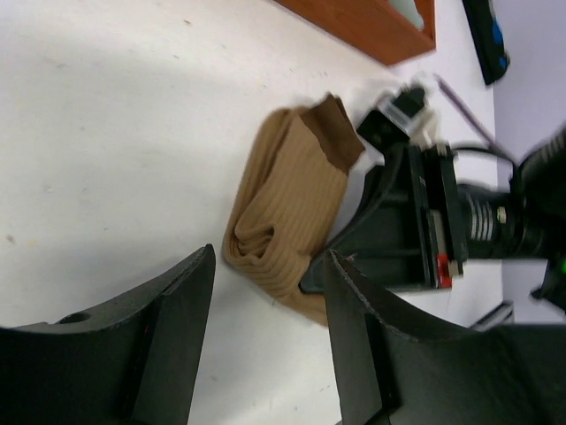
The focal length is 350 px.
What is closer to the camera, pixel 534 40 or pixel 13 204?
pixel 13 204

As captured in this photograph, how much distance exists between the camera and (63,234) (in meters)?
0.149

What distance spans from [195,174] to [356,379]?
5.67 inches

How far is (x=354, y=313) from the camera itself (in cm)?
8.8

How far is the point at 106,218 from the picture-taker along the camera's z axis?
16.2 centimetres

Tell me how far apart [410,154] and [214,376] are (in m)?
0.187

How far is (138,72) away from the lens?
0.569ft

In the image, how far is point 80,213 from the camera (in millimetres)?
154

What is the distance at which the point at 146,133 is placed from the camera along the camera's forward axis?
17.6 centimetres

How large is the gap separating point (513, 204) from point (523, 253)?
0.038m

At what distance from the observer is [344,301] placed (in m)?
0.101

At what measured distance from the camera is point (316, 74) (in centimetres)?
27.1

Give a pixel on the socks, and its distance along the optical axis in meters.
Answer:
[287, 208], 0.219 meters

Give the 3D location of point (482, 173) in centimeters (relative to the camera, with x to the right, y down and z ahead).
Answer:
(32.5, -6.7, 55.9)

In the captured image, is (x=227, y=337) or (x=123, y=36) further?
(x=227, y=337)

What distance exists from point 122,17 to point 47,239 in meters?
0.113

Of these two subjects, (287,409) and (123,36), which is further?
(287,409)

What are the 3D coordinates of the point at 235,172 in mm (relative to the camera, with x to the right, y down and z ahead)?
(-29, -26, 214)
